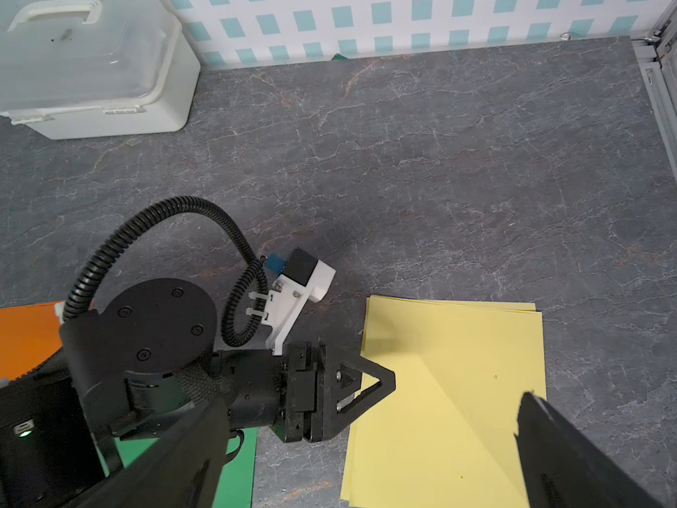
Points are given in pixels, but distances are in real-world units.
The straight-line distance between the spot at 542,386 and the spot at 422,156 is 30 centimeters.
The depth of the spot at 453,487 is 31 centimeters.
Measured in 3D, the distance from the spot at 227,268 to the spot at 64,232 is 27 centimeters.
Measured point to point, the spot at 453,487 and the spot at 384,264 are 23 centimeters apart.
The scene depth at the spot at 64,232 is 51 centimeters.
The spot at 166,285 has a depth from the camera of 21 centimeters.
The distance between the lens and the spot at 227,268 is 44 centimeters.
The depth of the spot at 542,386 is 32 centimeters.
